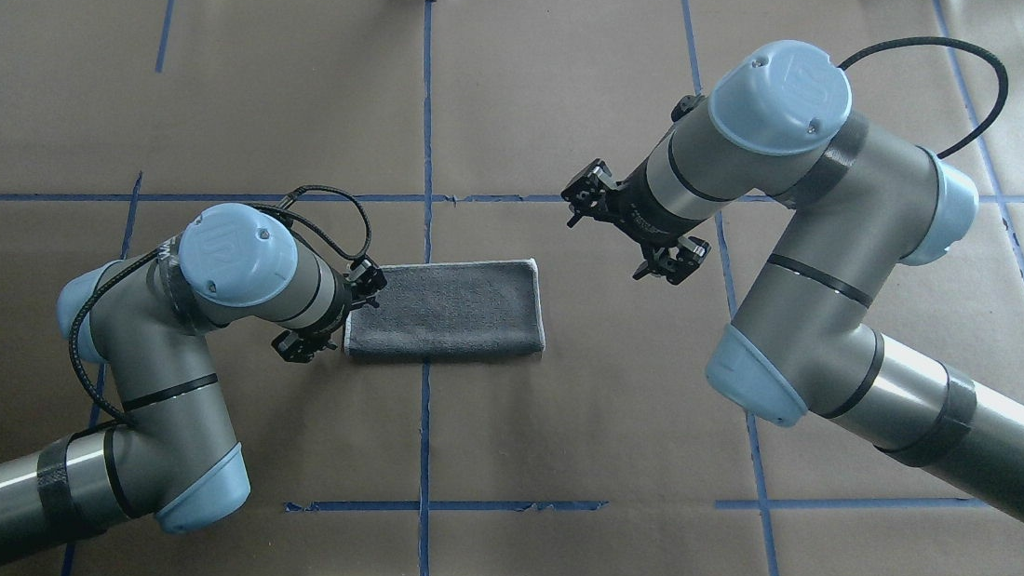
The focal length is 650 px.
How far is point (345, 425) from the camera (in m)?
0.788
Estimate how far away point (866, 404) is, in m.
0.453
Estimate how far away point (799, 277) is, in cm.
45.9
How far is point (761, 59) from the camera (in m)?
0.421
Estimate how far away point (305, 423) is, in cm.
78.9
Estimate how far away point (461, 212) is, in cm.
89.3
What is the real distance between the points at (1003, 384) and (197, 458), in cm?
94.7
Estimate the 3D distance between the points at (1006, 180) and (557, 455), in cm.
75.0
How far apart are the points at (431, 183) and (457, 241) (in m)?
0.094
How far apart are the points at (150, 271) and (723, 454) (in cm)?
66.5
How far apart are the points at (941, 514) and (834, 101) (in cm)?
61.8
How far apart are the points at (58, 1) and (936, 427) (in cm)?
122.2
